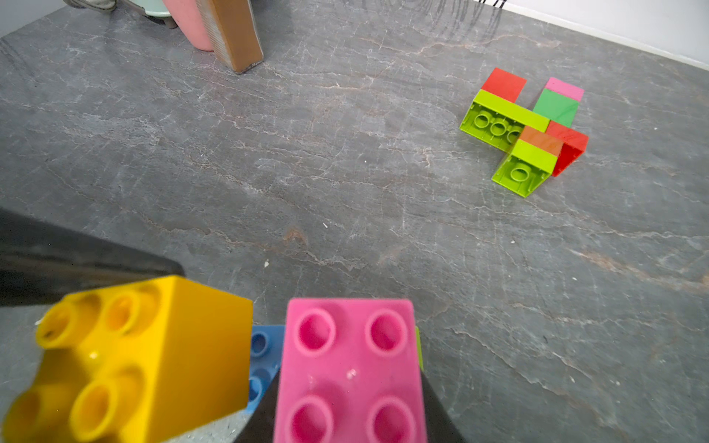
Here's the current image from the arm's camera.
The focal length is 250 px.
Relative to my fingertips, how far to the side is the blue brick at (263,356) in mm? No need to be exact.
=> Left: 36 millimeters
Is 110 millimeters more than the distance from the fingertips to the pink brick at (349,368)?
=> Yes
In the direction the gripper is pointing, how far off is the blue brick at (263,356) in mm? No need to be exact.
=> 7 millimeters
